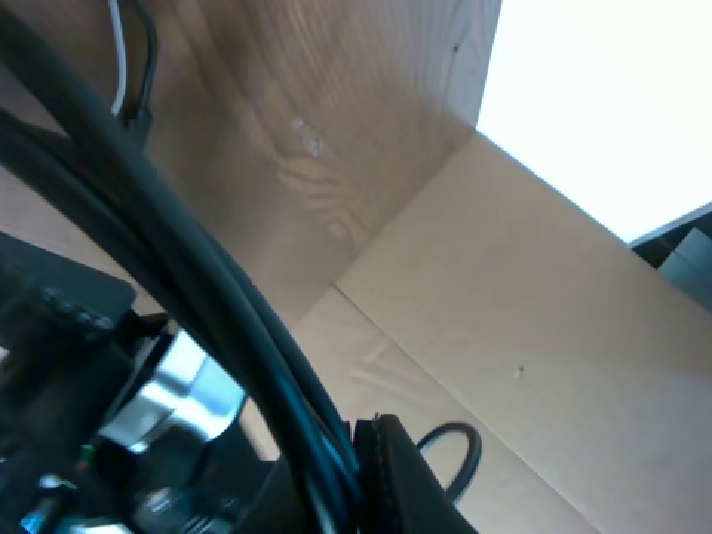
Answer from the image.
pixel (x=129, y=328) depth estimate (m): 0.176
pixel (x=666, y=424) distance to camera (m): 0.841
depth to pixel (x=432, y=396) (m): 0.904
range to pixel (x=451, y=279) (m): 0.929
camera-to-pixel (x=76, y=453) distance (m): 0.145
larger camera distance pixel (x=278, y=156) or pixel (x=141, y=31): pixel (x=278, y=156)
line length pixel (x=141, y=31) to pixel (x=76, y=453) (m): 0.204
